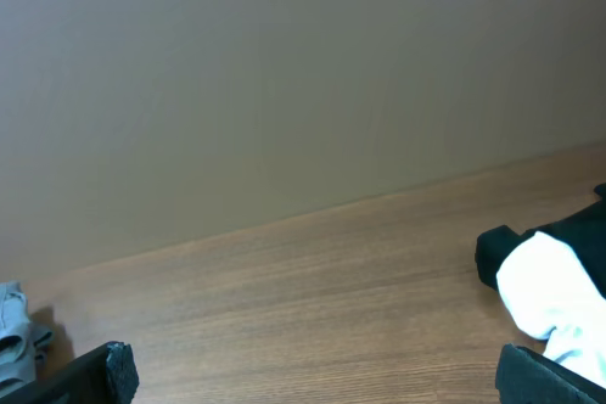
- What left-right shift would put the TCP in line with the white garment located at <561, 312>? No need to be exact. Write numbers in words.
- Right by one hundred seventy-six millimetres
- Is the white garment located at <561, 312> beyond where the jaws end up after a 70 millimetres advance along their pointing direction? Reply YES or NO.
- YES
